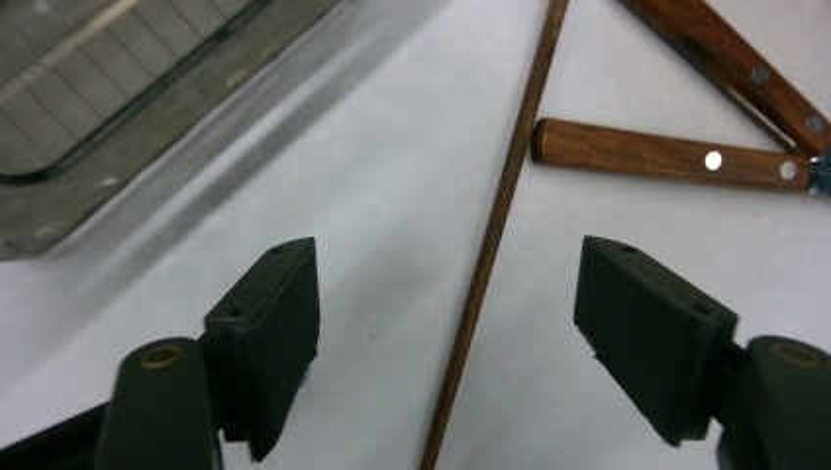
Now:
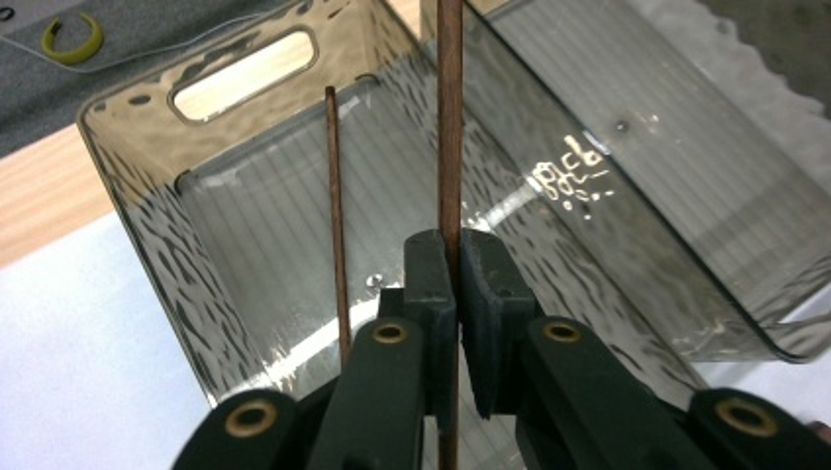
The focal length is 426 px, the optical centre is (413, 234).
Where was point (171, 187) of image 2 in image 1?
out of view
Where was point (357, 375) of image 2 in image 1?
on the gripper
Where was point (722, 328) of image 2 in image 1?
out of view
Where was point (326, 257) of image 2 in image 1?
out of view
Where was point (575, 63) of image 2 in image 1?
out of view
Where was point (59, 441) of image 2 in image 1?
out of view
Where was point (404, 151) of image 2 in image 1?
out of view
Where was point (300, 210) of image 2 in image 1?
out of view
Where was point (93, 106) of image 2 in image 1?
out of view
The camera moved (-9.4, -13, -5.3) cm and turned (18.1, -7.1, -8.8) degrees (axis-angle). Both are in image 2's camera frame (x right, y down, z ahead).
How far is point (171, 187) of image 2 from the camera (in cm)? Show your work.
In image 1: out of view, so can't triangulate
Depth ≈ 25.7 cm
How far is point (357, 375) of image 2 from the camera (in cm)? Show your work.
In image 1: it moves with the camera, so can't triangulate
Depth ≈ 5.9 cm
